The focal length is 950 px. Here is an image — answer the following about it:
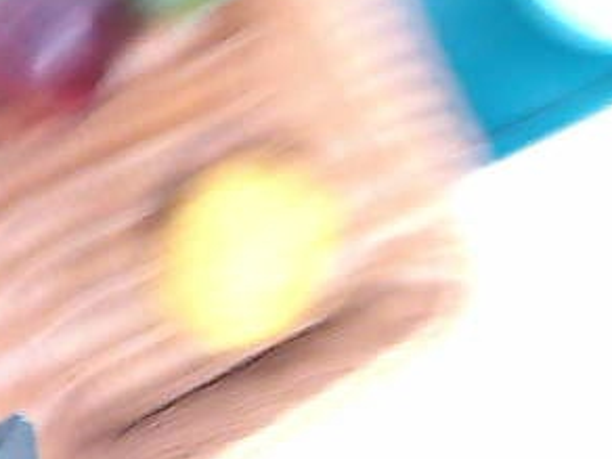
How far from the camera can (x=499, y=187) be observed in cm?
40.7

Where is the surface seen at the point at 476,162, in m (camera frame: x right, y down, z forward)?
(0.074, -0.029, 0.406)

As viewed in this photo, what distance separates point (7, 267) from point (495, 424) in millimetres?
204

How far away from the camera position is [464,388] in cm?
39.1

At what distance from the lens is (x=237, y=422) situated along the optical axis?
338 mm

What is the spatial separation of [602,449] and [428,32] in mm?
194

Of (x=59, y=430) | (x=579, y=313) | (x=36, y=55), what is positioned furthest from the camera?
(x=579, y=313)

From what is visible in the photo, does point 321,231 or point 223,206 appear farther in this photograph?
point 321,231

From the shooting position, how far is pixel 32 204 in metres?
0.386

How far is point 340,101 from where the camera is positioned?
0.354 meters

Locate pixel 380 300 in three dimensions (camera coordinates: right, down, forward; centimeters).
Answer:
(2.9, 2.7, 36.5)

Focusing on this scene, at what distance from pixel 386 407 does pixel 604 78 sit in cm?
17.6

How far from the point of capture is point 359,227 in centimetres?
37.2

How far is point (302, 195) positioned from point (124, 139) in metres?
0.078

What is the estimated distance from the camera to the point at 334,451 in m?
0.383

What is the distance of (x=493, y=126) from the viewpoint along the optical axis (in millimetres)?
409

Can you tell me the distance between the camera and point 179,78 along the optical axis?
0.399m

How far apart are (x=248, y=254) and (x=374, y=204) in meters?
0.052

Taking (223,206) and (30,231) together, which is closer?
(223,206)

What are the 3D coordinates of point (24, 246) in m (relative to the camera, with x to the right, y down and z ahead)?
(-0.109, 0.006, 0.383)

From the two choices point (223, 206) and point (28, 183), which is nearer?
point (223, 206)

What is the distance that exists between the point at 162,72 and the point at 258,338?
0.123 m

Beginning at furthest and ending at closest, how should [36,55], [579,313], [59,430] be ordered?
[579,313] → [59,430] → [36,55]
